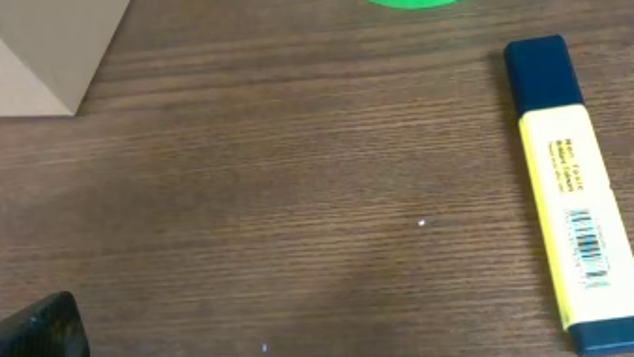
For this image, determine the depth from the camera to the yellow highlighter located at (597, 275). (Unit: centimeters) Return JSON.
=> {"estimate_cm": 18.5}
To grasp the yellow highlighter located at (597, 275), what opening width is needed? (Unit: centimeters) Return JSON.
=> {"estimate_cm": 2.4}
